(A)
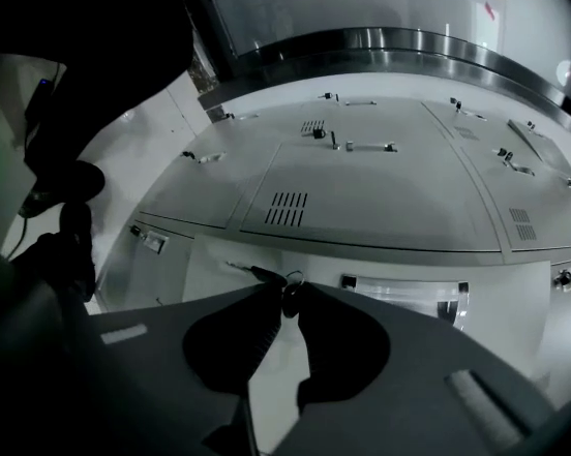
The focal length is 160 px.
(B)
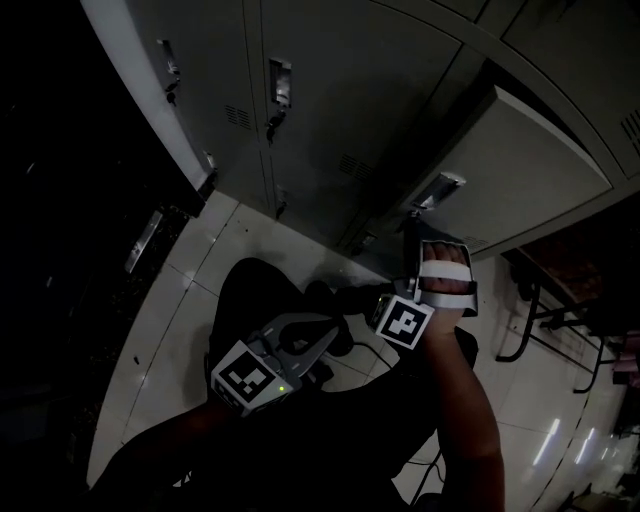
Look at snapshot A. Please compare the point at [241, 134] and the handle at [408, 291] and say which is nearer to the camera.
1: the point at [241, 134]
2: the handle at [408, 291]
2
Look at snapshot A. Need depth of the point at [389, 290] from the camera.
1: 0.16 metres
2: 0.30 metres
1
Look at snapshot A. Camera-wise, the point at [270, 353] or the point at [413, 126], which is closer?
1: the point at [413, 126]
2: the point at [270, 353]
2
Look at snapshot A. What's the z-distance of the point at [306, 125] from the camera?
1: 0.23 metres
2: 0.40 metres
2
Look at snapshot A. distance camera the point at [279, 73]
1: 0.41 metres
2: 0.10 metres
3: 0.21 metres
1
